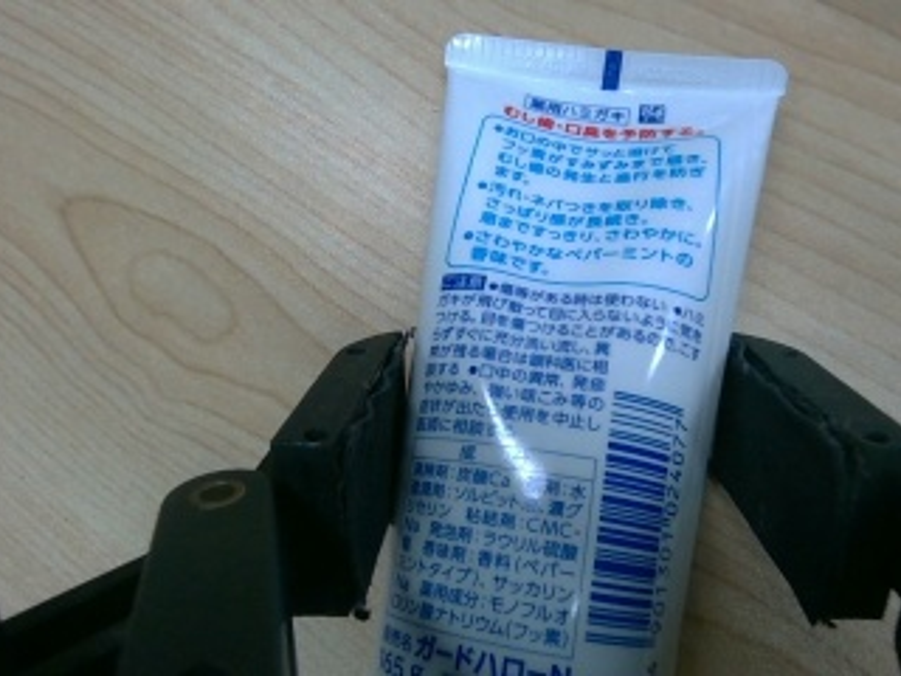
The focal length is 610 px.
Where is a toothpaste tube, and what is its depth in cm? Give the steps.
Pixel: (578, 350)
Edges: (414, 349), (719, 384)
Size in the image = √((719 − 414)² + (384 − 349)²) = 307 px
True size ≈ 4.1 cm
Depth = focal length × true size ÷ size in the image = 610 × 4.1 ÷ 307 = 8.1 cm
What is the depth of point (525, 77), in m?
0.112
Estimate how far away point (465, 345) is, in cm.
9.1
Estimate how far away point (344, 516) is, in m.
0.067
